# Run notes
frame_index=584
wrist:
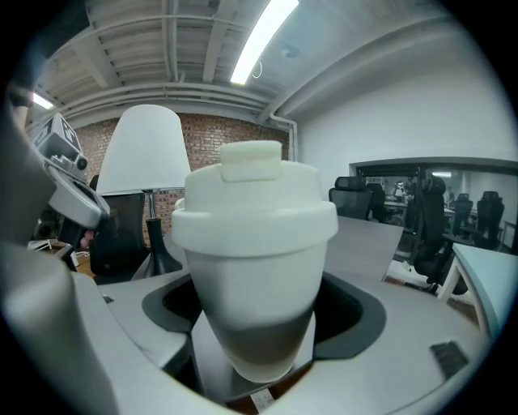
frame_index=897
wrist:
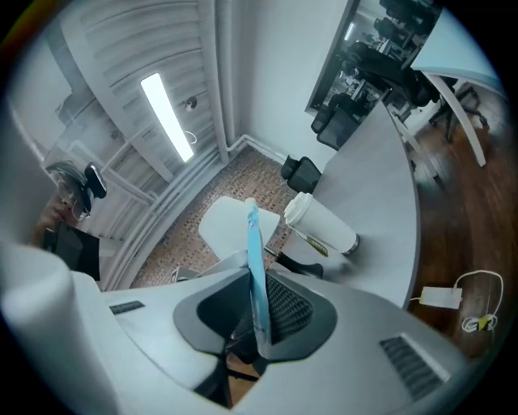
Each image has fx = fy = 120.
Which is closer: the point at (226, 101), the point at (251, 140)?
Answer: Between the point at (251, 140) and the point at (226, 101), the nearer to the camera turns out to be the point at (226, 101).
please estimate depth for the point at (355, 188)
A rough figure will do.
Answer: The distance from the camera to the point at (355, 188) is 0.4 m.
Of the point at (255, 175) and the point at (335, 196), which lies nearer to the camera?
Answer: Of the two, the point at (255, 175) and the point at (335, 196), the one nearest the camera is the point at (335, 196).
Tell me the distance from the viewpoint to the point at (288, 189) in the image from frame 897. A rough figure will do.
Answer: The point at (288, 189) in the image from frame 897 lies at roughly 2.5 m from the camera.
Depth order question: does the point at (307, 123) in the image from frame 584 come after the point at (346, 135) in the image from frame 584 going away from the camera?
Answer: yes
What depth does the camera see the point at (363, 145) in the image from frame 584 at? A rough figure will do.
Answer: The distance from the camera to the point at (363, 145) in the image from frame 584 comes out to 1.2 m.
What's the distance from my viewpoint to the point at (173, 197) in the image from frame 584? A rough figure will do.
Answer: The z-distance from the camera to the point at (173, 197) in the image from frame 584 is 1.7 m.
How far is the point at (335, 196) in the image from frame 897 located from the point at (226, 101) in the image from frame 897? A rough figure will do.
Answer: The vector from the point at (335, 196) in the image from frame 897 to the point at (226, 101) in the image from frame 897 has a length of 2.0 m.
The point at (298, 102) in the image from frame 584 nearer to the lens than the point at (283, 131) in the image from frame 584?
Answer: yes
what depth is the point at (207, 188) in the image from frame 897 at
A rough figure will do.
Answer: The point at (207, 188) in the image from frame 897 lies at roughly 2.3 m from the camera.
